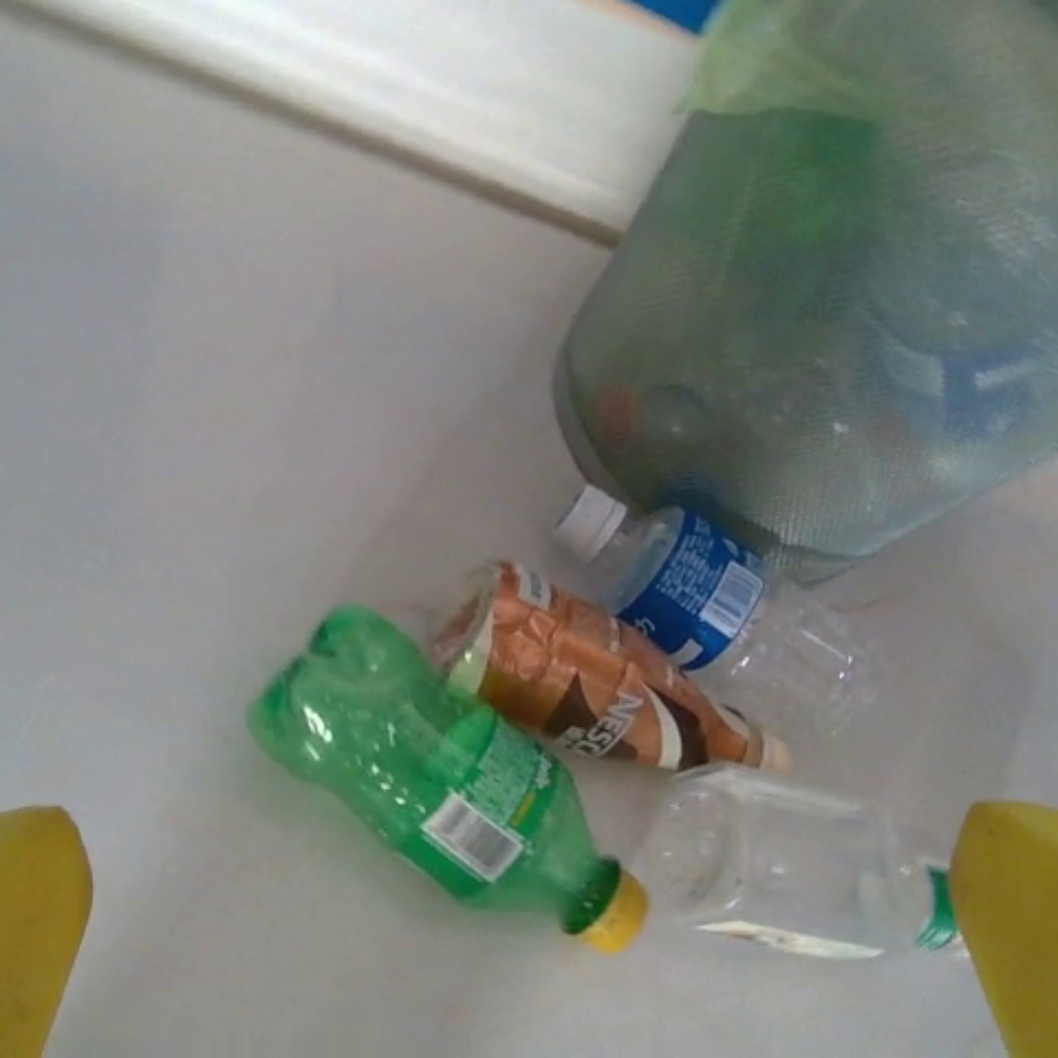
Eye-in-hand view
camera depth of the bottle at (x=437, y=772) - 28 cm
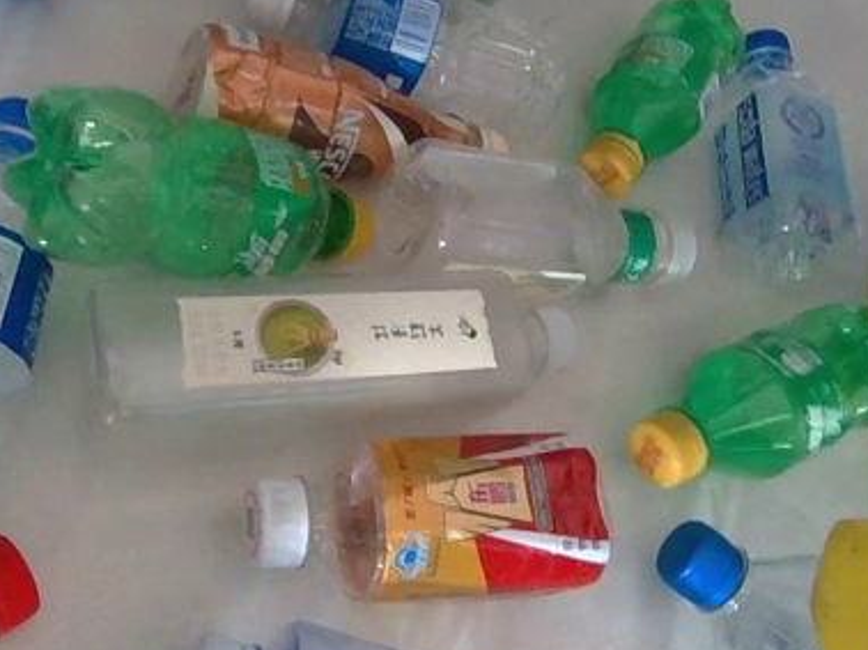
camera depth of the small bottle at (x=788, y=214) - 47 cm
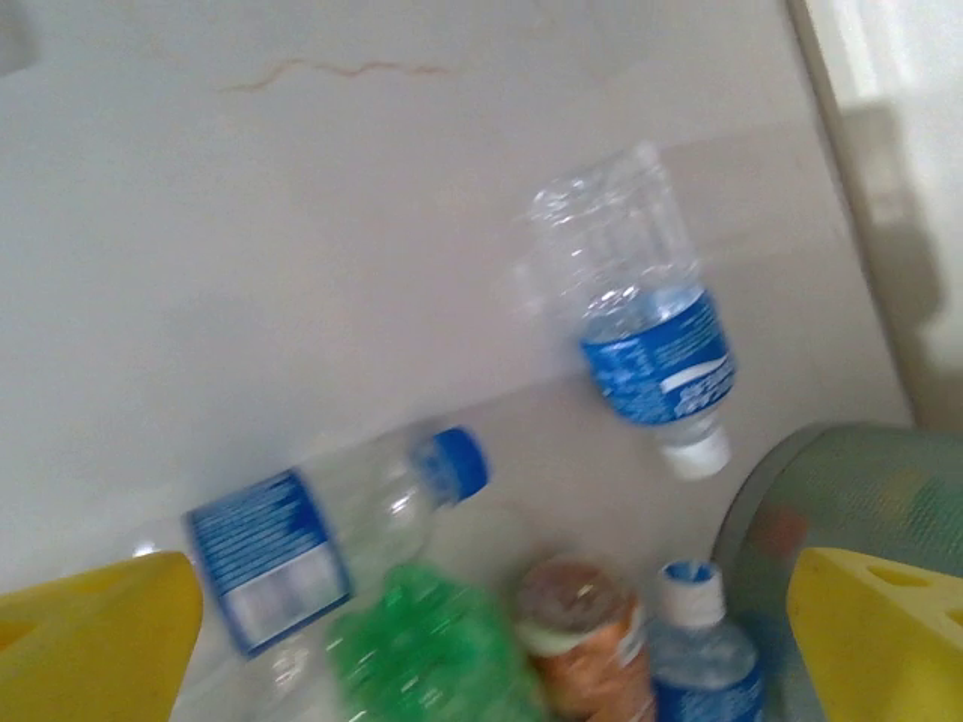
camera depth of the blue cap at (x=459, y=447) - 25 cm
